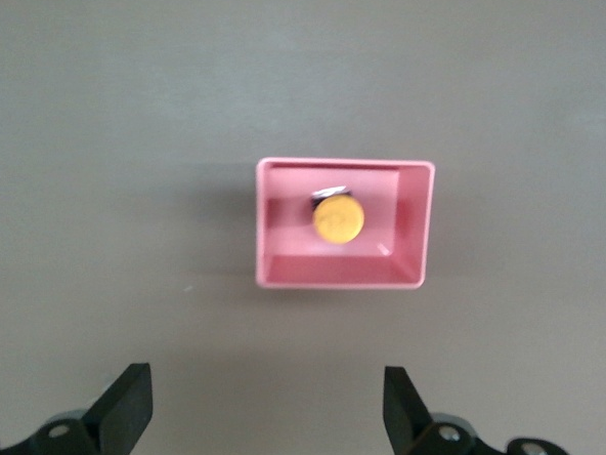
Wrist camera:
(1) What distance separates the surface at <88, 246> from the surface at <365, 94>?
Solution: About 31.0 cm
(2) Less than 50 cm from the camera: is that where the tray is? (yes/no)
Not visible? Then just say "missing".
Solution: Yes
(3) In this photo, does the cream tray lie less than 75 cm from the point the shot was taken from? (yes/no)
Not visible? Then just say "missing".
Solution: missing
